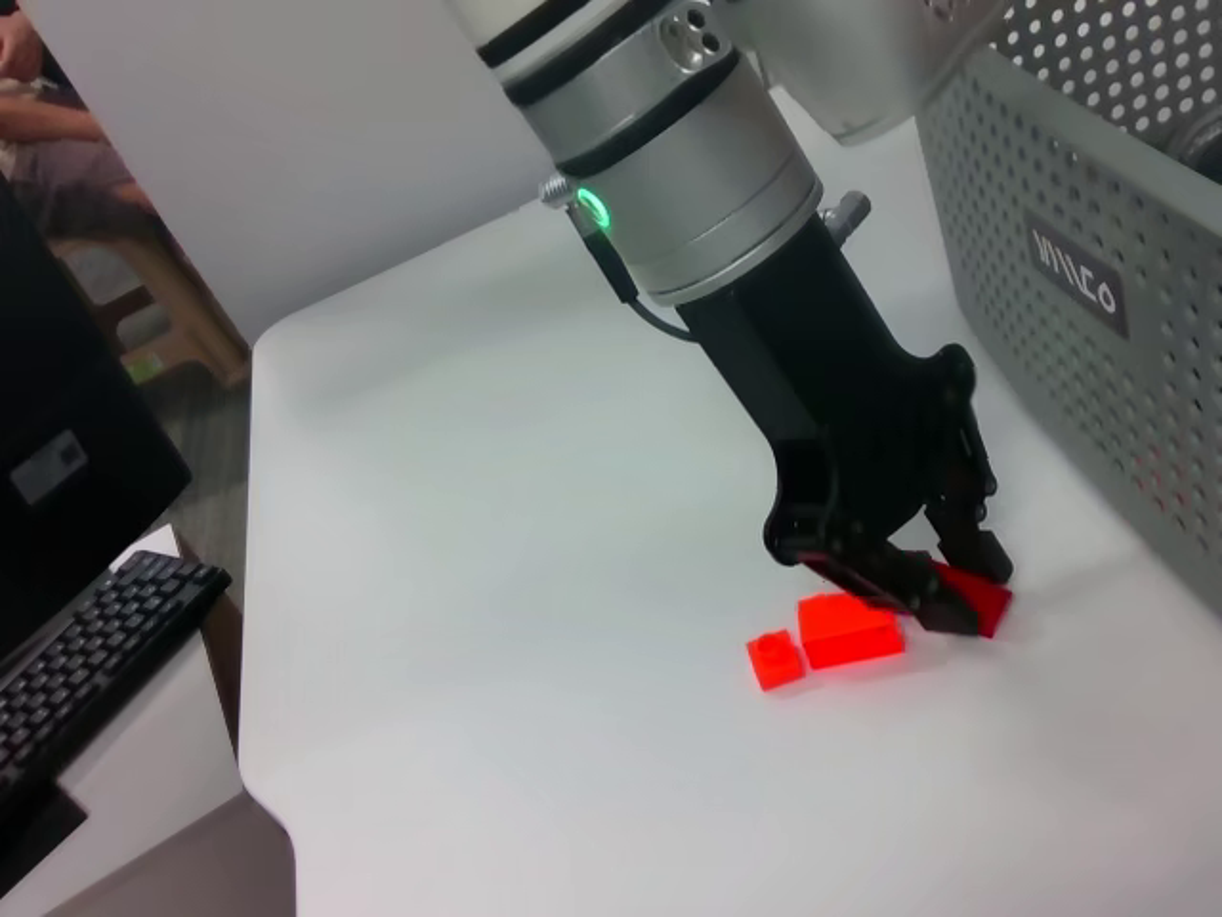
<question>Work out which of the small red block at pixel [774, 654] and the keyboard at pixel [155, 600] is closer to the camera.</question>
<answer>the small red block</answer>
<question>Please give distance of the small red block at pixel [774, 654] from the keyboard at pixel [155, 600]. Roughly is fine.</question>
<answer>67 centimetres</answer>
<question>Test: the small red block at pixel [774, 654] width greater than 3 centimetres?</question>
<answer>no</answer>
